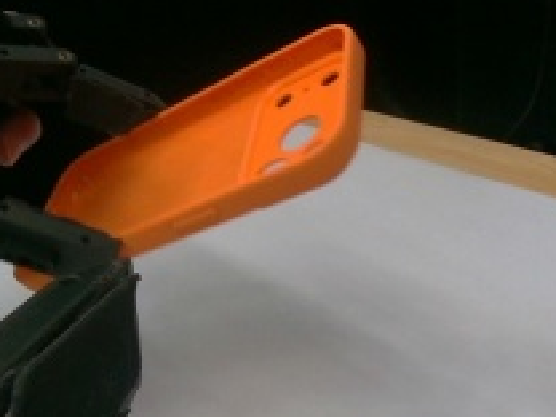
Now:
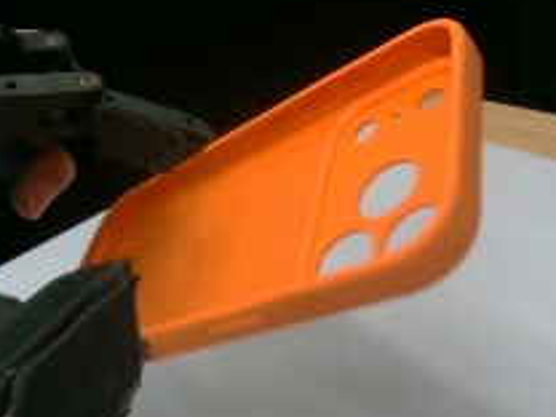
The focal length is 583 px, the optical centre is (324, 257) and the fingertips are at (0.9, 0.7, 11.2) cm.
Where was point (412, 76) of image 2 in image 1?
[319, 63]
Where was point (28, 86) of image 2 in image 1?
[17, 55]
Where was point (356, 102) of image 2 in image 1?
[279, 82]
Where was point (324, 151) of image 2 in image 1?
[254, 114]
